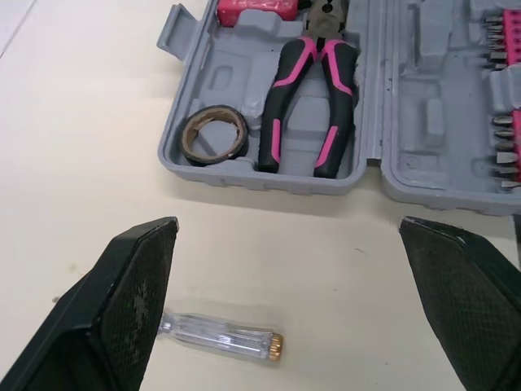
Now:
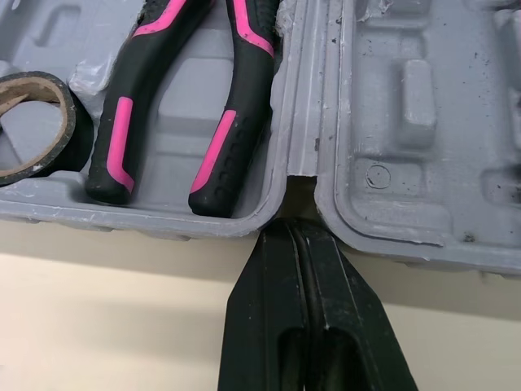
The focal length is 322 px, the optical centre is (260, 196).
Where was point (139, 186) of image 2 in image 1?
[281, 165]
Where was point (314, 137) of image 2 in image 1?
[379, 139]
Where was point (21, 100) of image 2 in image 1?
[210, 120]
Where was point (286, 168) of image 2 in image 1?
[366, 154]
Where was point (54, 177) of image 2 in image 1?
[239, 159]
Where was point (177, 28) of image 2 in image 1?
[297, 81]
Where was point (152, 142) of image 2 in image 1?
[286, 143]
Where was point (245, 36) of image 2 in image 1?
[338, 87]
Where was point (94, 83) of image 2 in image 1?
[255, 111]
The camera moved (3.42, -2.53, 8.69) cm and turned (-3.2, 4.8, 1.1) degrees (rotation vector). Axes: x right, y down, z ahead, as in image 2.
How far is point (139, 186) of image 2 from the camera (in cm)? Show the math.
Same point in image 1: (281, 165)
Lens distortion: small
With the camera's turn undone = (281, 165) rotated by (3.2, -4.8, -1.1) degrees = (253, 147)
Parallax in x = 253 - 139 = 114 px
Pixels from centre = 253 - 260 = -7 px
Depth = (focal length * move right - pixels from centre * move ahead) / parallax = (322 * 3.42 - (-7) * 8.69) / 114 = (1101.24 - (-60.83)) / 114 = 1162.07 / 114 = 10.2 cm
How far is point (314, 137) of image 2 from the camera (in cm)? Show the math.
Same point in image 1: (379, 139)
Lens distortion: small
With the camera's turn undone = (379, 139) rotated by (3.2, -4.8, -1.1) degrees = (349, 120)
Parallax in x = 349 - 314 = 35 px
Pixels from centre = 349 - 260 = 89 px
Depth = (focal length * move right - pixels from centre * move ahead) / parallax = (322 * 3.42 - 89 * 8.69) / 35 = (1101.24 - 773.41) / 35 = 327.83 / 35 = 9.4 cm
